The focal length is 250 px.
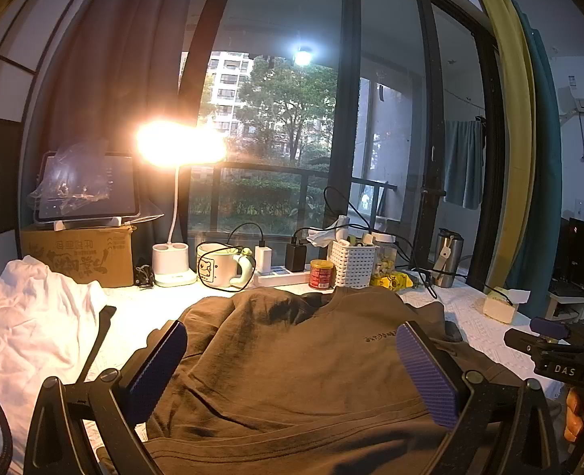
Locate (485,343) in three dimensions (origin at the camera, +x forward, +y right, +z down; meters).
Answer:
(0.334, 0.374, 0.196)

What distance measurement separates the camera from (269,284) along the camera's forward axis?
0.561 m

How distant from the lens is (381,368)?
0.959 feet

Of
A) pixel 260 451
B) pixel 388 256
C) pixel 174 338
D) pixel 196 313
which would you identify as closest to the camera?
pixel 174 338

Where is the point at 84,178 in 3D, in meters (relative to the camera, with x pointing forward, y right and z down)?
(0.323, -0.376, -0.114)

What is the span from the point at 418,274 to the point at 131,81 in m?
0.898

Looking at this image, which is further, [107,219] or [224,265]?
[224,265]

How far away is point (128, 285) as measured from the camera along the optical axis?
43.3 cm

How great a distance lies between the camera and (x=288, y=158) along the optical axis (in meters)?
0.667

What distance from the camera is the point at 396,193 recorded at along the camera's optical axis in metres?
0.780

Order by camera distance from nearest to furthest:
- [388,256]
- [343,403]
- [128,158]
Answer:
1. [343,403]
2. [128,158]
3. [388,256]

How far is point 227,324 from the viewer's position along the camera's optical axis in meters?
0.317

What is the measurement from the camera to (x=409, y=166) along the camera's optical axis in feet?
2.540

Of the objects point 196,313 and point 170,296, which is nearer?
point 196,313

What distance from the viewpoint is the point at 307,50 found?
606mm

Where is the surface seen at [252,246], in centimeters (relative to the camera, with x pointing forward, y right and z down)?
(64.5, -10.4, 2.4)

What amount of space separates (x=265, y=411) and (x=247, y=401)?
0.023 meters

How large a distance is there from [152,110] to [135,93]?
0.065 meters

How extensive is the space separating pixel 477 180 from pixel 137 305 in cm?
200.6

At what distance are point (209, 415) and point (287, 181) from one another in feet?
1.958

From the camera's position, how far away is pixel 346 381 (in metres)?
0.267

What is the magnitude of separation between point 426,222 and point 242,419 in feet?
2.657

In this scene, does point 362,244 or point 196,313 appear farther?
point 362,244
